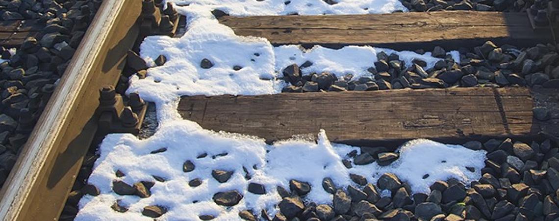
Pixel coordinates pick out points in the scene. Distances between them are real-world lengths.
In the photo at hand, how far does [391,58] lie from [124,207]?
6.41 feet

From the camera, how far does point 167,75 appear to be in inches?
165

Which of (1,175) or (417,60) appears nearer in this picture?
(1,175)

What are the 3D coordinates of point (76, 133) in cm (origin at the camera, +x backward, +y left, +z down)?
(-356, 108, 12)

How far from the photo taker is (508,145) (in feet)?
11.6

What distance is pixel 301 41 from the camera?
4488 millimetres

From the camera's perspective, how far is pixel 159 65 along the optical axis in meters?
4.28

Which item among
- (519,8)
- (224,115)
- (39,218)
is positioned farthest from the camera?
(519,8)

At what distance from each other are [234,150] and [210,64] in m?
0.88

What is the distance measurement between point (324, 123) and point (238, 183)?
658 millimetres

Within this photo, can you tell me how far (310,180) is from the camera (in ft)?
11.3

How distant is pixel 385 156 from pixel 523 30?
1.60 meters

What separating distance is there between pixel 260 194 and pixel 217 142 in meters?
0.45

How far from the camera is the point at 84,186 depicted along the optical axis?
3.40 meters

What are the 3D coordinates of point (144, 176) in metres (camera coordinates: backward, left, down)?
(-3.46, 0.70, 0.34)

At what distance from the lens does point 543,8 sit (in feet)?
14.6

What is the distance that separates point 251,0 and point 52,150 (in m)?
2.19

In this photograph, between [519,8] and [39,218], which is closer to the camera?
[39,218]

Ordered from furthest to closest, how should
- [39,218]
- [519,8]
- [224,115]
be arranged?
[519,8]
[224,115]
[39,218]

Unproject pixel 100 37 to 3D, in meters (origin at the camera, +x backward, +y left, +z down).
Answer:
(-4.04, 1.08, -0.44)

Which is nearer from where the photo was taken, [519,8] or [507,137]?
[507,137]

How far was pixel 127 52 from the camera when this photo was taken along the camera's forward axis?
14.0ft

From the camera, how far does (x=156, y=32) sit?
4594 millimetres
